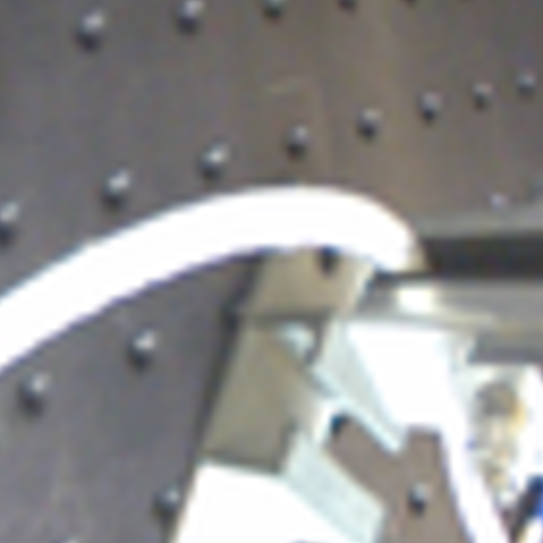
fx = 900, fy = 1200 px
point (224, 21) z distance from camera: 8.1 inches
farther one between point (419, 504) and point (207, 292): Point (419, 504)
estimated depth of point (326, 55): 8.9 inches
sensor-to-point (207, 521) distance: 7.6 inches
distance camera to point (411, 21): 9.8 inches
depth to point (513, 123): 10.9 inches
direct distance point (326, 55)–point (419, 504): 3.7 inches
